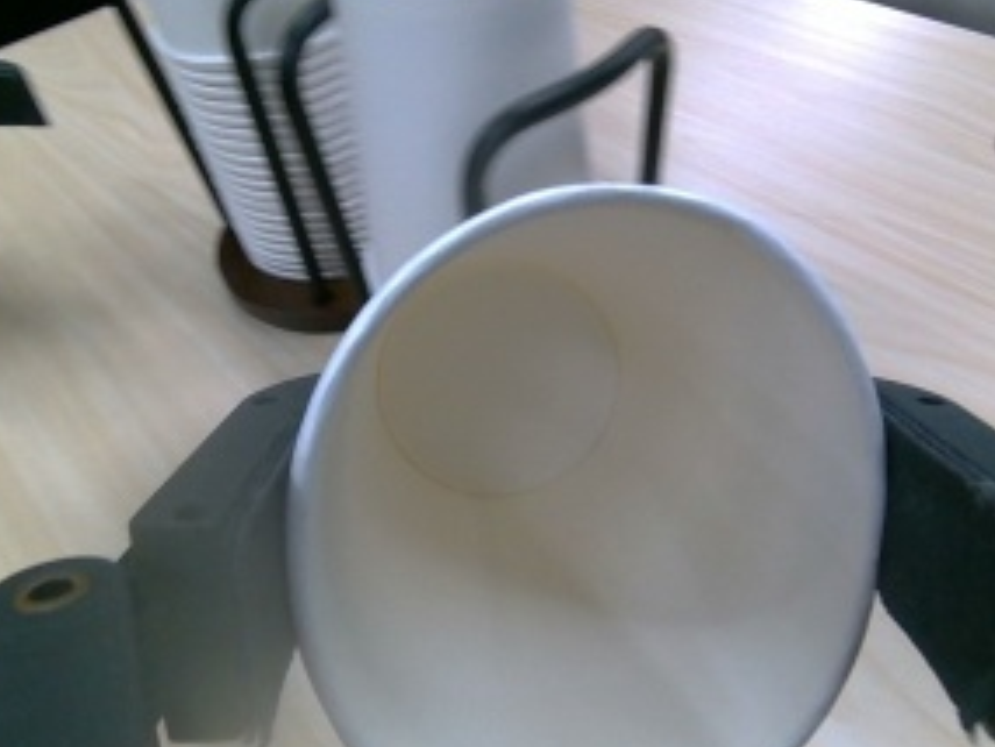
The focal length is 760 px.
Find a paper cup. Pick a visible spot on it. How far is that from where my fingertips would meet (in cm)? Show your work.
Where the fingertips would meet: pixel (578, 419), depth ~ 11.2 cm
Paper cup: pixel (584, 497), depth ~ 14.4 cm
Forward = object depth - fingertip depth = 14.4 - 11.2 = 3.2 cm
Right of the fingertips ~ 0.4 cm
Down from the fingertips ~ 1.7 cm
Distance = sqrt(forward**2 + right**2 + down**2) = sqrt(3.2**2 + 0.4**2 + 1.7**2) = 3.6 cm
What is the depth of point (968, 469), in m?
0.074
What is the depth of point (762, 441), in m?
0.100
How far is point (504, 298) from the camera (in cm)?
13.9
